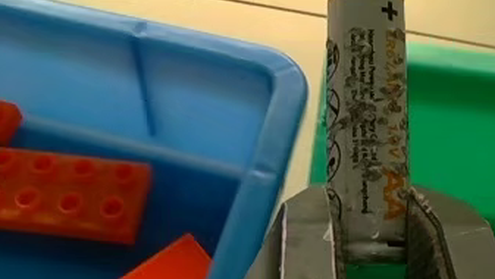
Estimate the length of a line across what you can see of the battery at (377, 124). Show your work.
Actual size ≈ 1.5 cm
Edge pixels: (326, 124), (407, 124)
Apparent size = 407 − 326 = 81 px
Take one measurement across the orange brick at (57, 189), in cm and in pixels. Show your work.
Actual size ≈ 3.0 cm
Edge pixels: (52, 234), (62, 155)
Apparent size = √((62 − 52)² + (234 − 155)²) = 80 px
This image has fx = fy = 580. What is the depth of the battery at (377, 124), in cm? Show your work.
Depth = focal length × actual size ÷ apparent size = 580 × 1.5 ÷ 81 = 10.7 cm
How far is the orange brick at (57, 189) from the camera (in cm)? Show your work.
Depth = focal length × actual size ÷ apparent size = 580 × 3.0 ÷ 80 = 21.8 cm
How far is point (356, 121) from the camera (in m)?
0.104
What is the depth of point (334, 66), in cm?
10.9
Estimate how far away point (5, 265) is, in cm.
21.2
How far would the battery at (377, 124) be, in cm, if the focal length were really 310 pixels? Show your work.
Depth = focal length × actual size ÷ apparent size = 310 × 1.5 ÷ 81 = 5.7 cm
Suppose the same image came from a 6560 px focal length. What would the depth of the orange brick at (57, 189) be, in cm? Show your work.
Depth = focal length × actual size ÷ apparent size = 6560 × 3.0 ÷ 80 = 246.0 cm
